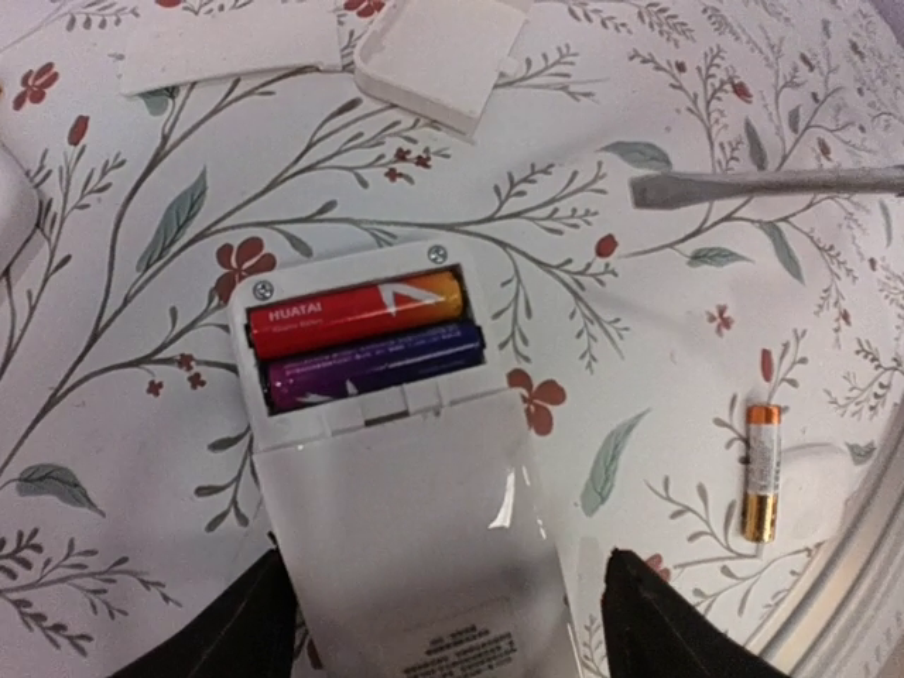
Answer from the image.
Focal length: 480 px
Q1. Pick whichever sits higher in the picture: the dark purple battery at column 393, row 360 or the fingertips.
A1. The dark purple battery at column 393, row 360.

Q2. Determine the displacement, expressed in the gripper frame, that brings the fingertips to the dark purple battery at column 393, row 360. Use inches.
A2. 0.4 inches left, then 1.7 inches up, then 0.8 inches forward.

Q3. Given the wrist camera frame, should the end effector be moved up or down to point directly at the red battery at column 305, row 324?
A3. Up.

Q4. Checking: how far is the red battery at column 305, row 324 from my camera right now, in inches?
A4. Approximately 3.5 inches.

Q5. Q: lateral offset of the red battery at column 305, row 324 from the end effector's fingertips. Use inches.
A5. 1.1 inches left.

